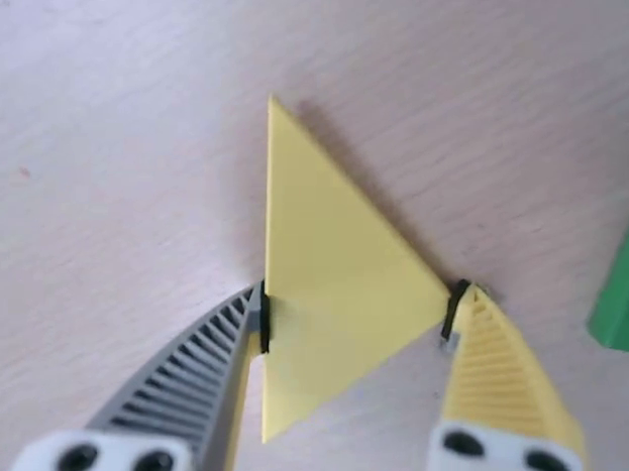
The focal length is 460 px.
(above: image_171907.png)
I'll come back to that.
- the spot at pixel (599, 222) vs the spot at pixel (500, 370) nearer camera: The spot at pixel (500, 370).
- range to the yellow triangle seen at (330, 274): 125mm.
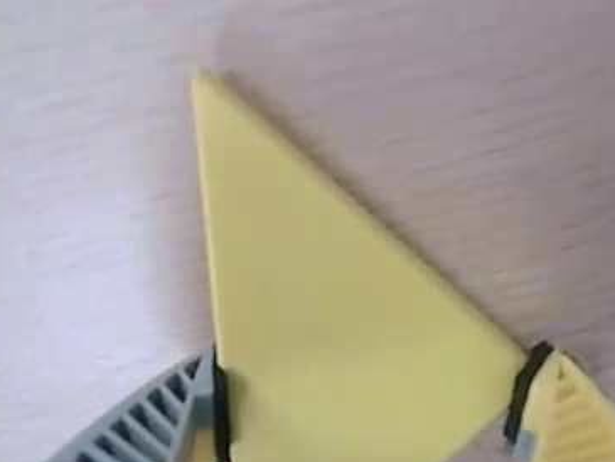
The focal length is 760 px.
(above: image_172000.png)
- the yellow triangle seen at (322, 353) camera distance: 120mm.
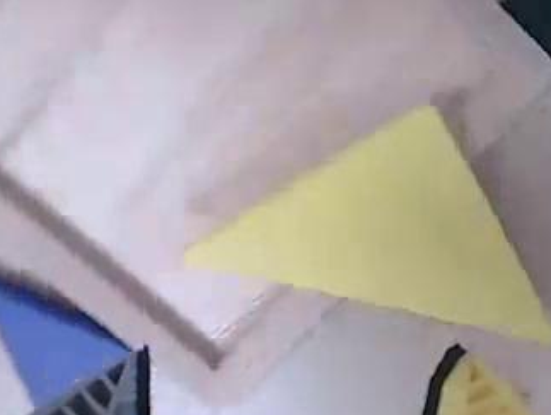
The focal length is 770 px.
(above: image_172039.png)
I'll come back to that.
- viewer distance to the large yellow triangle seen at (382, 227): 192mm.
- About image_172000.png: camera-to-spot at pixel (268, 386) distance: 122mm.
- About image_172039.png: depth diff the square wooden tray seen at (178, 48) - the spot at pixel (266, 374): -31mm.
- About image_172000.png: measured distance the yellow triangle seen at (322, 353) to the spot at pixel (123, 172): 41mm.
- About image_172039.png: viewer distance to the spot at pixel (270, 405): 218mm.
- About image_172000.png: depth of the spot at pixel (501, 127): 110mm.
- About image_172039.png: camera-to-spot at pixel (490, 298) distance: 198mm.
